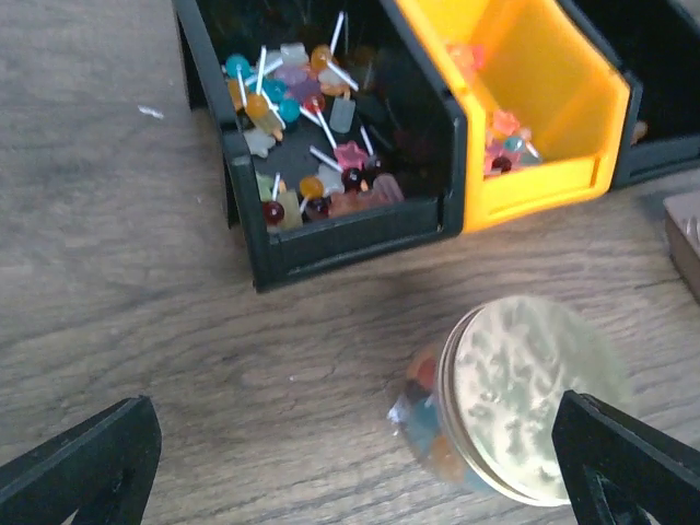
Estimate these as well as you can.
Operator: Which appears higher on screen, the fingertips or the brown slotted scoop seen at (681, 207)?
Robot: The brown slotted scoop seen at (681, 207).
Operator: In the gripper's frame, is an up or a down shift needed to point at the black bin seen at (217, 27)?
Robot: Up.
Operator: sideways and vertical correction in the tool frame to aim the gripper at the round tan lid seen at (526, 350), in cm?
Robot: 7.1 centimetres to the right, then 3.5 centimetres down.
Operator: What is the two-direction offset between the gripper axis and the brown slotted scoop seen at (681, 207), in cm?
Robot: 24.1 centimetres to the right, then 2.0 centimetres down.
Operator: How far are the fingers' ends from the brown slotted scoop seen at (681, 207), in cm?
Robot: Approx. 33.4 centimetres.
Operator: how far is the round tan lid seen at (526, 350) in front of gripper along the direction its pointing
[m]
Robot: Approx. 0.075 metres.
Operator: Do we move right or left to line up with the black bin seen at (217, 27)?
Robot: Left.
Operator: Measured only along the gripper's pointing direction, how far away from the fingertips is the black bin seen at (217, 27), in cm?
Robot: Approx. 22.8 centimetres.
